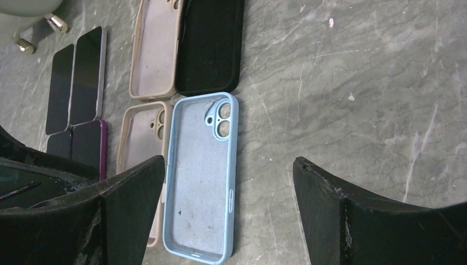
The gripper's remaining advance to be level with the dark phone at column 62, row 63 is 25.6 centimeters.
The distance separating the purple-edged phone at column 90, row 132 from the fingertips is 26.0 centimeters.
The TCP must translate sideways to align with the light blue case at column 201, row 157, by 2.9 centimeters to the left.
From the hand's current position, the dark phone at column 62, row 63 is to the left.
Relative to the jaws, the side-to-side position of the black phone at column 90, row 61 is 21.4 centimeters to the left.
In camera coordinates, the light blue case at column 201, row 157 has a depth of 23.3 centimeters.
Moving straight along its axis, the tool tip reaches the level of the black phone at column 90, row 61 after 22.3 centimeters.
